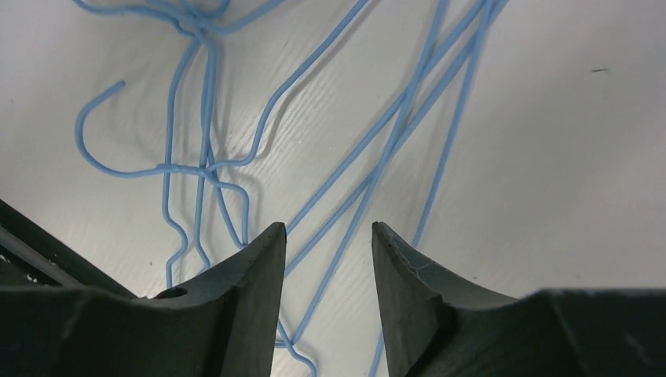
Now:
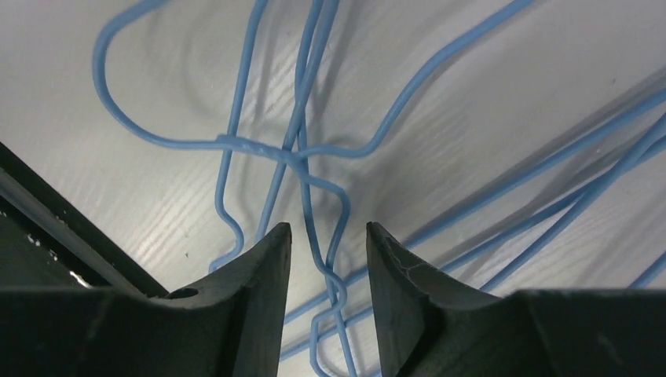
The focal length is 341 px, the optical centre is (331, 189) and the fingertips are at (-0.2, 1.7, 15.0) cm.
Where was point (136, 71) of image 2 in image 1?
[103, 136]
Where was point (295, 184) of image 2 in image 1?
[213, 192]
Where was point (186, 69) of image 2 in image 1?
[136, 131]
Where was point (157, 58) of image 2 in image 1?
[116, 128]
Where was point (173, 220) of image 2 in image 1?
[137, 237]
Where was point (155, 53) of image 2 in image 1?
[115, 125]
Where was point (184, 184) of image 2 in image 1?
[142, 208]
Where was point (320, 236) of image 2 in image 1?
[236, 228]
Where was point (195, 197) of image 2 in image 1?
[151, 216]
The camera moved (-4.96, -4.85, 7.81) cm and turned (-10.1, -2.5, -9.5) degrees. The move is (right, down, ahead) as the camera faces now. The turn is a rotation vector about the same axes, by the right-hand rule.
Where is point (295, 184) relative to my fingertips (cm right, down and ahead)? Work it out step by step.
Match in image 1: (213, 192)
Lens distortion: small
Without the rotation = (213, 192) rotated by (10.1, 2.5, 9.5) degrees = (233, 113)
Parallax in y = 113 - 184 = -71 px
Pixels from centre = 113 - 189 = -76 px
Depth = (focal length * move down - pixels from centre * move ahead) / parallax = (341 * (-4.85) - (-76) * 7.81) / (-71) = (-1653.85 - (-593.56)) / (-71) = -1060.29 / (-71) = 14.9 cm
Right of the camera = (x - centre x) * depth / focal length = (295 - 331) * 14.9 / 341 = -1.6 cm
Down from the camera = (y - centre y) * depth / focal length = (184 - 189) * 14.9 / 341 = -0.2 cm
Offset = (right, down, depth) - fingertips = (-1.6, -0.2, 14.9) - (-0.2, 1.7, 15.0) = (-1.4, -1.9, -0.1) cm
Would closing now pinch that exact spot? maybe
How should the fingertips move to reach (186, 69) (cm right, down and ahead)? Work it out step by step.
Match in image 1: (136, 131)
Lens distortion: small
Without the rotation = (136, 131) rotated by (10.1, 2.5, 9.5) degrees = (163, 37)
Parallax in y = 37 - 69 = -32 px
Pixels from centre = 37 - 189 = -152 px
Depth = (focal length * move down - pixels from centre * move ahead) / parallax = (341 * (-4.85) - (-152) * 7.81) / (-32) = (-1653.85 - (-1187.12)) / (-32) = -466.73 / (-32) = 14.6 cm
Right of the camera = (x - centre x) * depth / focal length = (186 - 331) * 14.6 / 341 = -6.2 cm
Down from the camera = (y - centre y) * depth / focal length = (69 - 189) * 14.6 / 341 = -5.1 cm
Offset = (right, down, depth) - fingertips = (-6.2, -5.1, 14.6) - (-0.2, 1.7, 15.0) = (-6.0, -6.8, -0.4) cm
Would closing now pinch that exact spot? no
